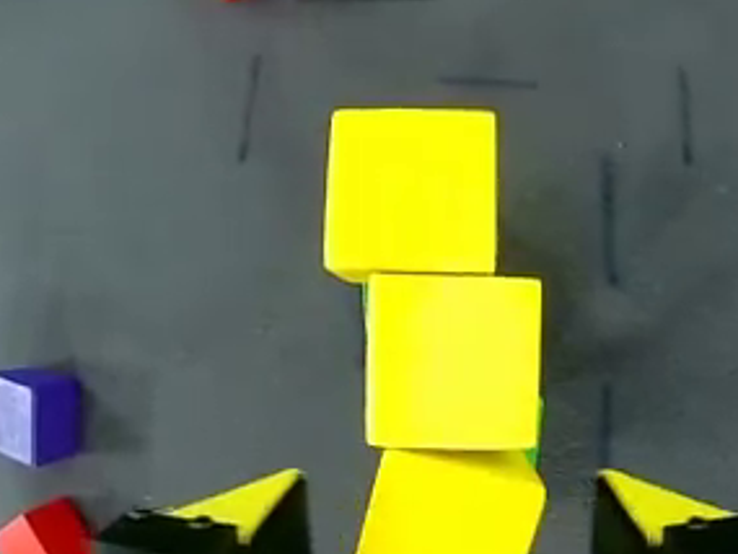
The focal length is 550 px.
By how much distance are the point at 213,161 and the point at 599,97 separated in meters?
0.141

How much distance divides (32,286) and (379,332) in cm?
18.8

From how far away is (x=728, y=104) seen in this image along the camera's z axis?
16.5 cm

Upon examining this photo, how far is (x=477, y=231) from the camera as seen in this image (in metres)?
0.093

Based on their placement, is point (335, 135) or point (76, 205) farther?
point (76, 205)

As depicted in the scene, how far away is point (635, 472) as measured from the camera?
0.161 metres

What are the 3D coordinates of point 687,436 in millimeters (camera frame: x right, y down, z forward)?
(107, 56, 159)

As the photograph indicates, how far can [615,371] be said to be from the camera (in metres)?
0.166

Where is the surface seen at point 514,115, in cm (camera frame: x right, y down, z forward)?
(4.9, -5.6, 17.9)

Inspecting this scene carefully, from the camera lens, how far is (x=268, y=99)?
0.637 feet

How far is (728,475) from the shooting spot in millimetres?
154

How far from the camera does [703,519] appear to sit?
6.7 centimetres

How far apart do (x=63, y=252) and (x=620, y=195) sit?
0.711 feet

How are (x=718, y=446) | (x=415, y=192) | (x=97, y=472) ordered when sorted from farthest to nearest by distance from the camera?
(x=97, y=472) > (x=718, y=446) > (x=415, y=192)

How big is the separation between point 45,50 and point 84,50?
3.0 centimetres

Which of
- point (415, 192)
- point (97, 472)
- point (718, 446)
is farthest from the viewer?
point (97, 472)

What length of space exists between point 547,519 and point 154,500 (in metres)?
0.146

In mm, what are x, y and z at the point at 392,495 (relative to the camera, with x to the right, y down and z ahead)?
(3, 38, 90)

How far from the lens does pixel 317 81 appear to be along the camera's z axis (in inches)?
7.55

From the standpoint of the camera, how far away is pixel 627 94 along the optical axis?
17.3 centimetres

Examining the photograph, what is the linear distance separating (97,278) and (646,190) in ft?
0.681

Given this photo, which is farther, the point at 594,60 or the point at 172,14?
the point at 172,14

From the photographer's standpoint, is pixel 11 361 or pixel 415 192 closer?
pixel 415 192
